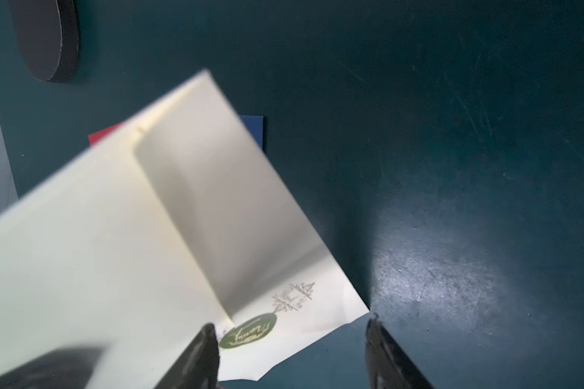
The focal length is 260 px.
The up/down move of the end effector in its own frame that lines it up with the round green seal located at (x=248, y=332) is 0.04 m down.
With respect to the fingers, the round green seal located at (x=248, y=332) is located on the left.
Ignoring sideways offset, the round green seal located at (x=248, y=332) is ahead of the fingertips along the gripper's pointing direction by 0.03 m.
